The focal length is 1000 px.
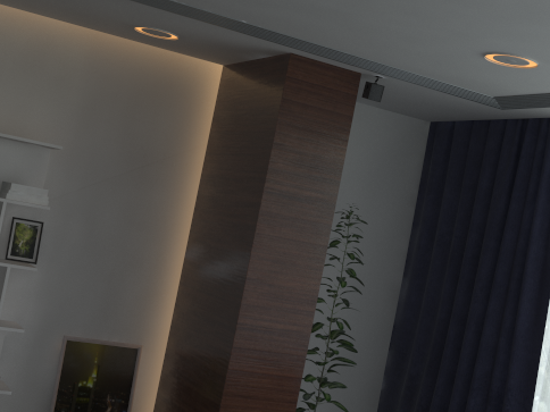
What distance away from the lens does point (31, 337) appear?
245 inches

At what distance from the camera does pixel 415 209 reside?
7.12 m

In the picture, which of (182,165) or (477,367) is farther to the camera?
(182,165)

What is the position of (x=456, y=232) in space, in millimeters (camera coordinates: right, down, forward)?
(1199, 173, 6569)

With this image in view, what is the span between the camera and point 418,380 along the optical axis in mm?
6712

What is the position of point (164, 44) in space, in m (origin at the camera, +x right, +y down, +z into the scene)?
(-0.67, -0.98, 6.16)

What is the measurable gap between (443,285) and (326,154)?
4.88 feet

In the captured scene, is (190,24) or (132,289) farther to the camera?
(132,289)

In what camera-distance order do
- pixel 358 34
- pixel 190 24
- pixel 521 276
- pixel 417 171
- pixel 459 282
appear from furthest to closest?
pixel 417 171
pixel 459 282
pixel 521 276
pixel 190 24
pixel 358 34

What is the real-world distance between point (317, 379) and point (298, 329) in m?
0.92

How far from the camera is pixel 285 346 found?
562 centimetres

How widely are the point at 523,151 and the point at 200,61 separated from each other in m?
2.15

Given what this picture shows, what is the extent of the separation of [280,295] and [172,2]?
172 centimetres

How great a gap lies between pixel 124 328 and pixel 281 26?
247 centimetres

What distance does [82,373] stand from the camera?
6339mm

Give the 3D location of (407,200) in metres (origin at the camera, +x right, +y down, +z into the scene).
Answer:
(0.94, -0.04, 7.10)

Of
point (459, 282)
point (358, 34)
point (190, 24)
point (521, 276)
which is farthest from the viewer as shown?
point (459, 282)

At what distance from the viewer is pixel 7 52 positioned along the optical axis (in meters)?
6.08

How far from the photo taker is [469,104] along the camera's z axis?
19.8ft

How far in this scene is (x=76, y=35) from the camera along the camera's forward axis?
6.24 metres

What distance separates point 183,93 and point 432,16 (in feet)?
9.03

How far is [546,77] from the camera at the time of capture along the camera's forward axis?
4783mm
